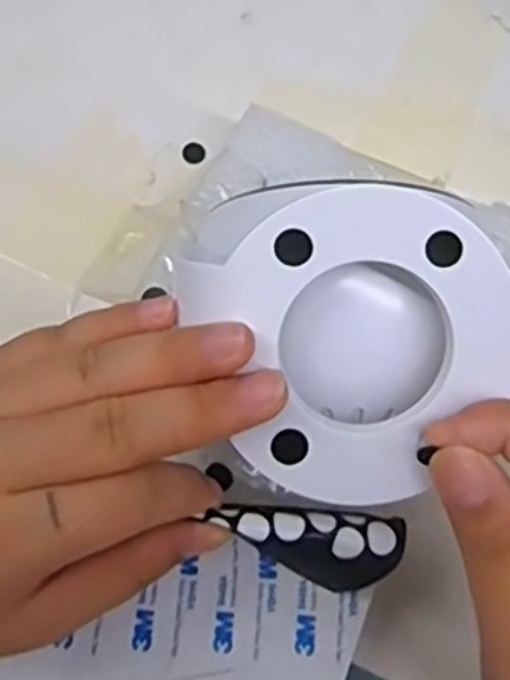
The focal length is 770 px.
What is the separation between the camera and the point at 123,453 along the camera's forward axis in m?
0.20

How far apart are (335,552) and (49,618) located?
0.08 metres

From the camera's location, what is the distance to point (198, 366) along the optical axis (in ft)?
0.66

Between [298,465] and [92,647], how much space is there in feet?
0.39

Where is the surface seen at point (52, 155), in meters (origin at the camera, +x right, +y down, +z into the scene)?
(-0.091, -0.085, 0.349)

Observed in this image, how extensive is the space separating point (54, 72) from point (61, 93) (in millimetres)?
13

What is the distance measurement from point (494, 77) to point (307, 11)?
0.323 feet

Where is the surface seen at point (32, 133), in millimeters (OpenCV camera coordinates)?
(-102, -97, 353)

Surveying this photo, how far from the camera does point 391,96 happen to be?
1.156 feet

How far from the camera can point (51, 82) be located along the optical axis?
358 millimetres

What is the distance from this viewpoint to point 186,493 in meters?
0.22

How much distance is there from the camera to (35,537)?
19.7 centimetres

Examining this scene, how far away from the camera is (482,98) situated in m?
0.35

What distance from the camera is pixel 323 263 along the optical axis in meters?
0.20

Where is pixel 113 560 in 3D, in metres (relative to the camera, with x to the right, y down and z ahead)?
(-0.037, 0.057, 0.225)

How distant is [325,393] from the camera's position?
0.23m
